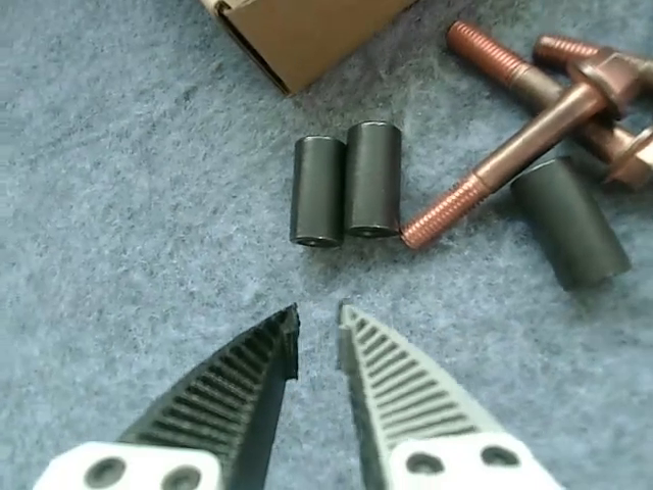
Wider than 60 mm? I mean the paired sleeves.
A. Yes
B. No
B. No
